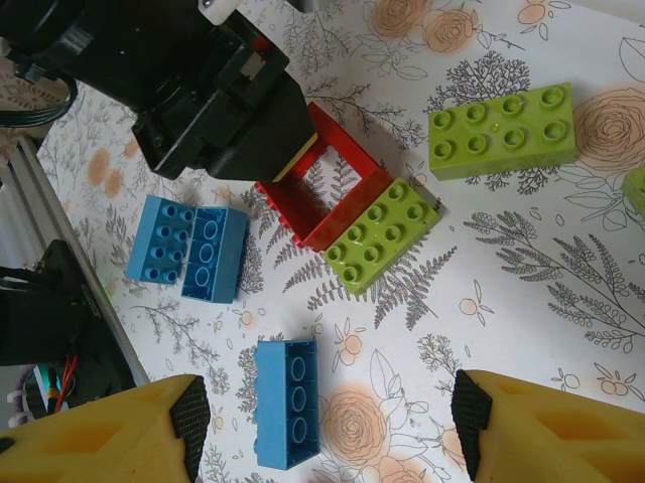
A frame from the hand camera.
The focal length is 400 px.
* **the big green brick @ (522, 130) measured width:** 3.5 centimetres
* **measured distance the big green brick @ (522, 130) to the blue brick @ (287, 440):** 18.9 centimetres
